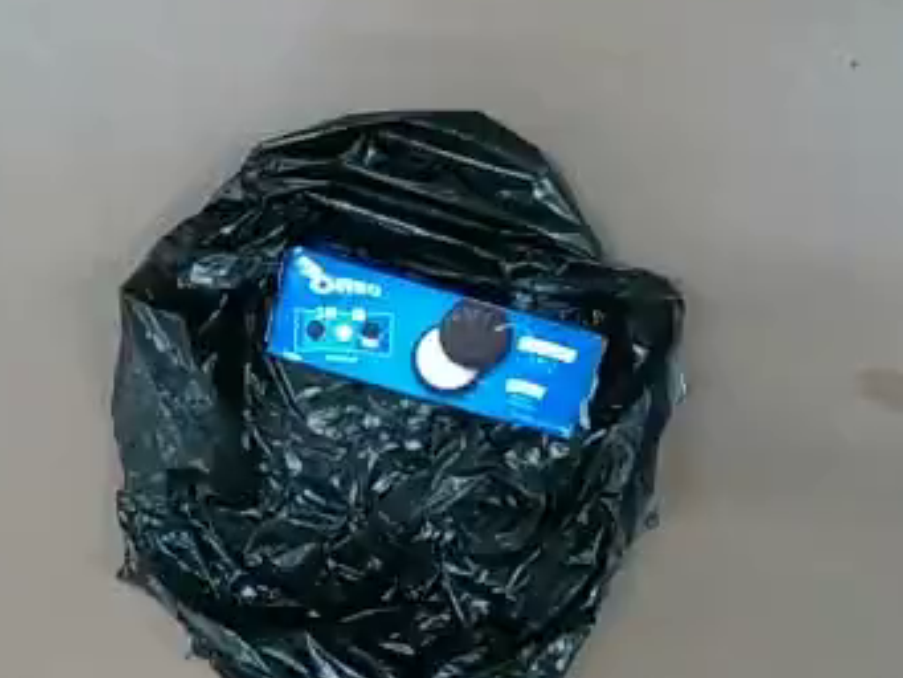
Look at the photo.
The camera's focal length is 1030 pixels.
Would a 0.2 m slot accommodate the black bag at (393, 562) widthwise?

no

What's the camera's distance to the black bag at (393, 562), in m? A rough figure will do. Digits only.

0.65

